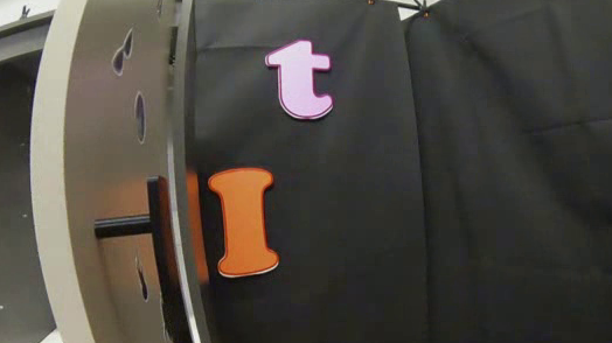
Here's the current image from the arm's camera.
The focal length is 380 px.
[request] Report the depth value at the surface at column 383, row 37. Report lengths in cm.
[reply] About 55.2 centimetres
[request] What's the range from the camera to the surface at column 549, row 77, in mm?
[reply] About 336 millimetres
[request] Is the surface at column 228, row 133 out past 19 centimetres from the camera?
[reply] Yes
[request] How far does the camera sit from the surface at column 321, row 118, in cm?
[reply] About 50.2 centimetres
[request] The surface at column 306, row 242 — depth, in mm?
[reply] About 473 millimetres
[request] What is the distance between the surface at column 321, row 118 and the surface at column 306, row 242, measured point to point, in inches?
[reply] About 7.5 inches
